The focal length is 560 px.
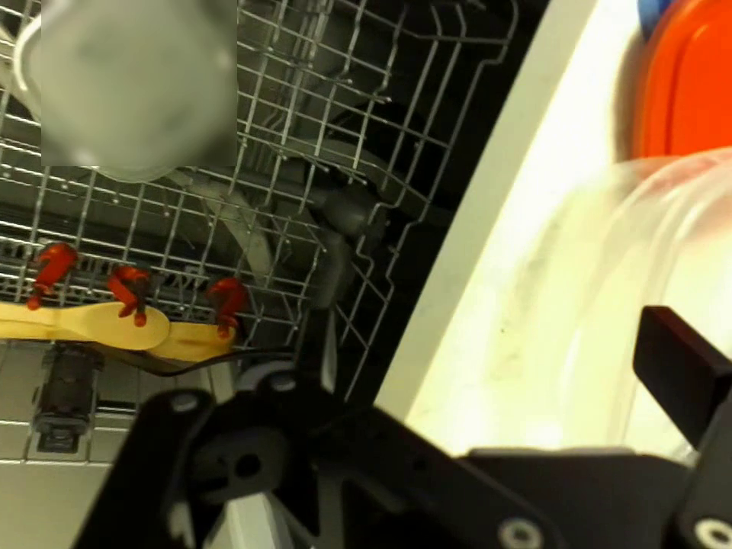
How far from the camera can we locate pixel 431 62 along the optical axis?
583 mm

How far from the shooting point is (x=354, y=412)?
9.9 cm

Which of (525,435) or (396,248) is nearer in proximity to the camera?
(525,435)

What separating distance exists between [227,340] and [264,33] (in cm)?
34.5

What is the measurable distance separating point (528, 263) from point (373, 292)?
11.93 inches

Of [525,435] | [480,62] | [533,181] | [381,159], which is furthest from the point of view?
[381,159]

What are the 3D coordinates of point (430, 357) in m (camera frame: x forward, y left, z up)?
(0.324, -0.038, -0.049)

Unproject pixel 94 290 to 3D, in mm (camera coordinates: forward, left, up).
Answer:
(606, 288, -17)

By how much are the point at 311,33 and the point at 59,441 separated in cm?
48.9

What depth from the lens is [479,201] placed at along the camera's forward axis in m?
0.316

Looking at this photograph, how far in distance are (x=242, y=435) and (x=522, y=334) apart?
25.8 cm

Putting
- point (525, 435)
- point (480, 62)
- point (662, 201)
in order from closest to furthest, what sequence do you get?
point (662, 201), point (525, 435), point (480, 62)

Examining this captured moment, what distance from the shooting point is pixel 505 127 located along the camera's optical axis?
30.9 centimetres

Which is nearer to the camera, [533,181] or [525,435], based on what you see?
[533,181]

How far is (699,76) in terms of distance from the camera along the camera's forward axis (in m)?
0.288

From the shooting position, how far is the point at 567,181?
0.307 meters

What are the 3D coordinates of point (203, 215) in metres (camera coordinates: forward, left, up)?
(0.635, 0.183, 0.067)

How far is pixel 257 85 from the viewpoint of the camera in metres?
0.598

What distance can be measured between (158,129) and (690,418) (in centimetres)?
47.5

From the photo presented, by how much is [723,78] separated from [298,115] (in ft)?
1.402

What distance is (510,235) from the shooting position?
307mm

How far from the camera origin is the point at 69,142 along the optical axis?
47.9cm

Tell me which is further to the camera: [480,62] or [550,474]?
[480,62]
